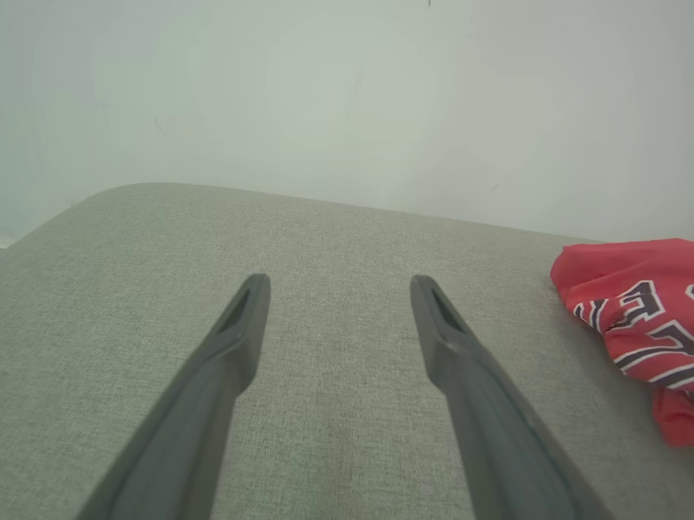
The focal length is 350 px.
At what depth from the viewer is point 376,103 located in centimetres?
55.9

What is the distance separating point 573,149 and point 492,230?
29.3 cm

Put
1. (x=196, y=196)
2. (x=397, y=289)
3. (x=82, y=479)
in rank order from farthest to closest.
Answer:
(x=196, y=196), (x=397, y=289), (x=82, y=479)

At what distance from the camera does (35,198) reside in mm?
635

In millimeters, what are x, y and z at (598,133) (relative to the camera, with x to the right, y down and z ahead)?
(406, -205, 583)

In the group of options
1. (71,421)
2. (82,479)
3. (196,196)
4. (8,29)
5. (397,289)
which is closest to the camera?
(82,479)

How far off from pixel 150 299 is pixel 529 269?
0.345m

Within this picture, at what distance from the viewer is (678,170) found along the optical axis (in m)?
0.611

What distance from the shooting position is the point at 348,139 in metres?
0.585

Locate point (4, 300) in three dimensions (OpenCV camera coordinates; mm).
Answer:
(-253, 30, 234)

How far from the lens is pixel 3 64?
52.3 centimetres

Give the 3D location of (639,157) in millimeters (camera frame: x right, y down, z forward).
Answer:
(489, -173, 600)

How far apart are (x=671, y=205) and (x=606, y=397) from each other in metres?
0.613

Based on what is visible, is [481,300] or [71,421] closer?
[71,421]

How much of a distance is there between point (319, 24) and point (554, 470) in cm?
59.2

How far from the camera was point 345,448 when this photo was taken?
181 millimetres

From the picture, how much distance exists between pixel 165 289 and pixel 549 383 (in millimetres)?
281

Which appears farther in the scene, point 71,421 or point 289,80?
point 289,80

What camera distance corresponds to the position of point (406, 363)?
0.751 ft

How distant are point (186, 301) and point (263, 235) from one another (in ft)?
0.365

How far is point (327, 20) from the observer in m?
0.505

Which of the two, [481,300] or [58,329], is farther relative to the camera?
[481,300]

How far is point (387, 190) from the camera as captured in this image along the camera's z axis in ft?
2.059
